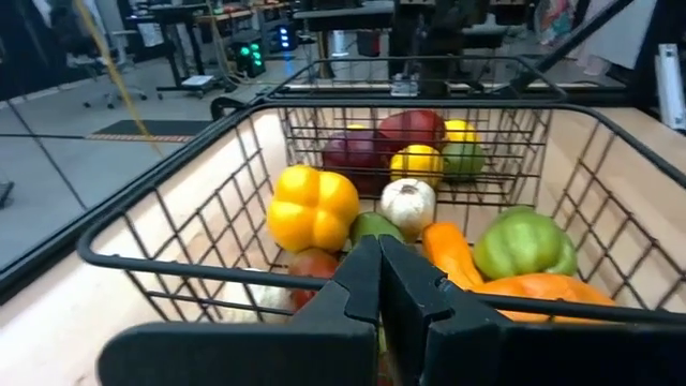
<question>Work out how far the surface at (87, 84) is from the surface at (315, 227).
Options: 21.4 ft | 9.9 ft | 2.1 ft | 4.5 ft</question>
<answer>21.4 ft</answer>
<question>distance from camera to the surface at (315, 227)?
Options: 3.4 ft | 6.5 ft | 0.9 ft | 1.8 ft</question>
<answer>0.9 ft</answer>
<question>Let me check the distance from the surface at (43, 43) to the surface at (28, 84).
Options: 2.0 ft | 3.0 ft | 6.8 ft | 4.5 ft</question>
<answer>2.0 ft</answer>
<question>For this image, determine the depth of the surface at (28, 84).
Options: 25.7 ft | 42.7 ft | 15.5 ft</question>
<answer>15.5 ft</answer>
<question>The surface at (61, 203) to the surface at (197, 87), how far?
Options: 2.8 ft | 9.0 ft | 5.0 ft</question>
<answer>9.0 ft</answer>
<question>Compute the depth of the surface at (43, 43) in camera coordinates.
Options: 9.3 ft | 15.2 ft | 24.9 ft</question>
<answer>15.2 ft</answer>
